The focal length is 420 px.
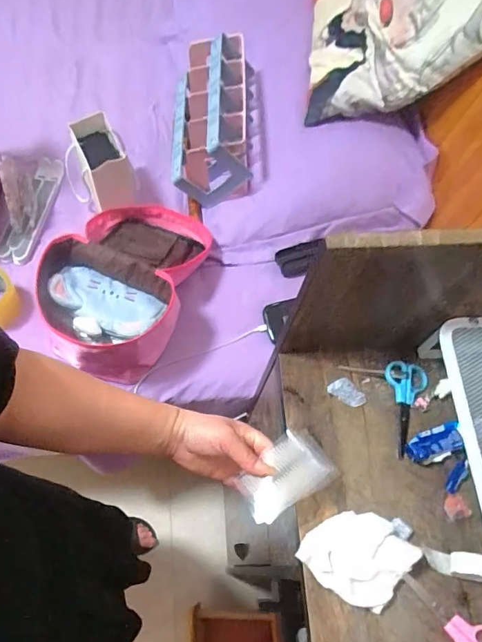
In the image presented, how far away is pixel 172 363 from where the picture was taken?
0.762 meters

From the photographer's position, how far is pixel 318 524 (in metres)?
0.444

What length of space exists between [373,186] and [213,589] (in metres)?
1.061

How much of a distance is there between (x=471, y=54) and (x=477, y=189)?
188 millimetres

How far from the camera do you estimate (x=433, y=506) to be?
472mm

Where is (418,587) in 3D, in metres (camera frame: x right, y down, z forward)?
(0.181, 0.277, 0.421)

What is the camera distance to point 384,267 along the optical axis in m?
0.435

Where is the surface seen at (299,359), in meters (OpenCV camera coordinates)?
(0.067, 0.055, 0.554)

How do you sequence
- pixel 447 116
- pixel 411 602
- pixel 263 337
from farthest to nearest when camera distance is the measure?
pixel 447 116 → pixel 263 337 → pixel 411 602

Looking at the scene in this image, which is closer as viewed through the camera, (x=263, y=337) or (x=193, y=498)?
(x=263, y=337)

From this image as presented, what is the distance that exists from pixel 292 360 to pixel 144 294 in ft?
1.054

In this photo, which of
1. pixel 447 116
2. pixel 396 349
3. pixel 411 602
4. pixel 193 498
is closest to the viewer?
pixel 411 602

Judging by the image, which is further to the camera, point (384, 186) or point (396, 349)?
point (384, 186)

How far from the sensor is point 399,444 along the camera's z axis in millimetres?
507

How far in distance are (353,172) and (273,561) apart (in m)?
0.949

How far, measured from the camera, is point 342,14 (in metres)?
0.953

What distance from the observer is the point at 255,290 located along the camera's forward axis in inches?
34.40

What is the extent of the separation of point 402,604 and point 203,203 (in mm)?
793

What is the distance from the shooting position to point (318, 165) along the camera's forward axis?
95.9 centimetres

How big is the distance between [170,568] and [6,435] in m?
0.992

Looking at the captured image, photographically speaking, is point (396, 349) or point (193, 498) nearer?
point (396, 349)

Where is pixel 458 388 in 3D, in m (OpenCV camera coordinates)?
(0.240, 0.086, 0.527)

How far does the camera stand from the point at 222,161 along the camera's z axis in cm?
88.6
